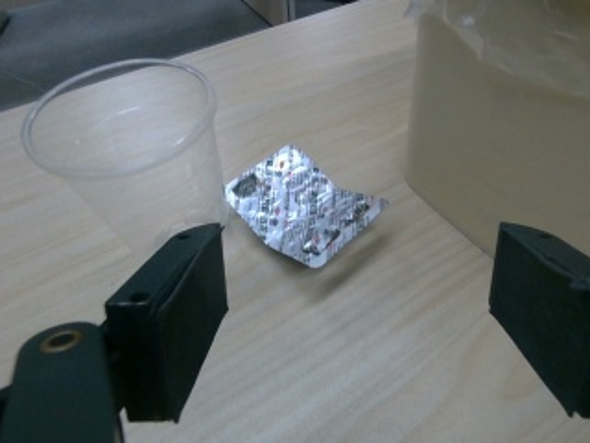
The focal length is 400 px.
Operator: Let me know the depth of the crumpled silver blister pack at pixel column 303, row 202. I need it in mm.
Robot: I'd estimate 233 millimeters.
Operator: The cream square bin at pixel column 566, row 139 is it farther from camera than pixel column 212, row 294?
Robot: yes
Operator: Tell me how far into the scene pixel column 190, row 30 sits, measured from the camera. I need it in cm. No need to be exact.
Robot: Estimated at 174 centimeters.
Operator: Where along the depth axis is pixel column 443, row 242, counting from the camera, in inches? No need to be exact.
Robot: Around 9 inches.
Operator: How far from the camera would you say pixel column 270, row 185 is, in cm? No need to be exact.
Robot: Close to 23 centimeters.
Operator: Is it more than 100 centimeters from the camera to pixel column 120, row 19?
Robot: yes
